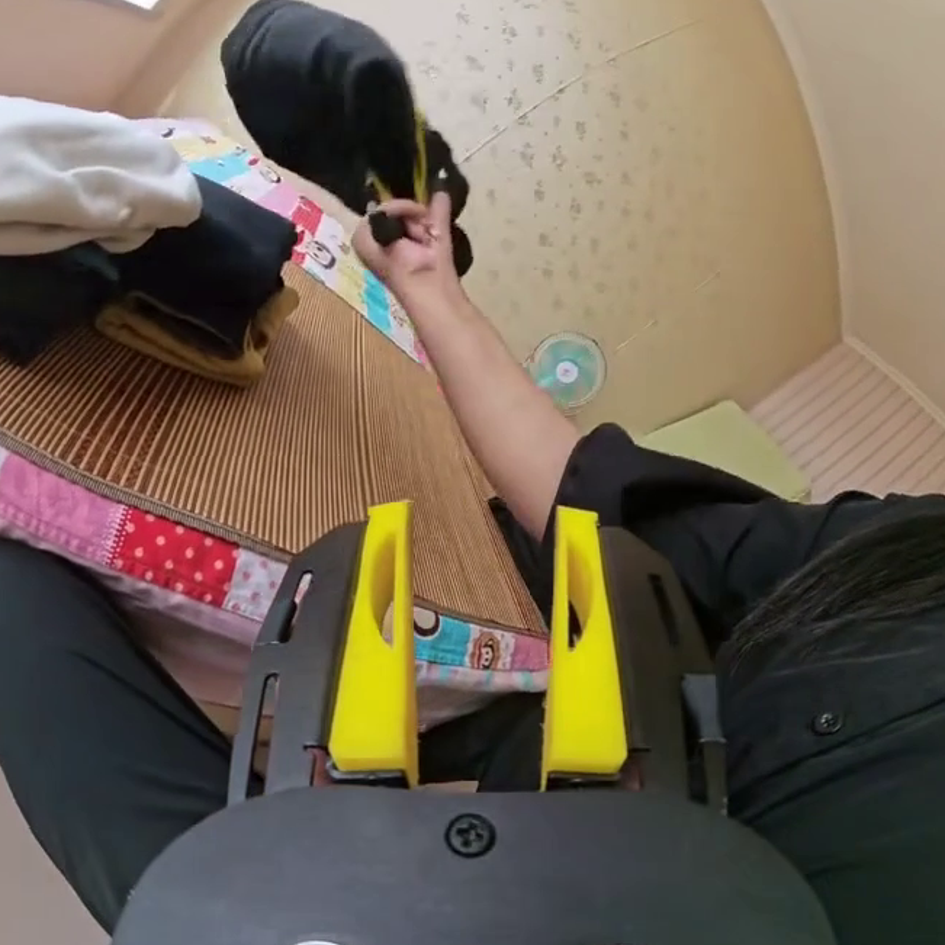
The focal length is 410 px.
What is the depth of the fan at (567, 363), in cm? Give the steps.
Actual size ≈ 38.3 cm
Edge pixels: (546, 339), (595, 395)
Size in pixels = √((595 − 546)² + (395 − 339)²) = 74 px
Distance = focal length × actual size ÷ size in pixels = 410 × 38.3 ÷ 74 = 212.2 cm
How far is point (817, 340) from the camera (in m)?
2.609
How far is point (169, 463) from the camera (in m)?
0.360
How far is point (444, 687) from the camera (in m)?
0.614
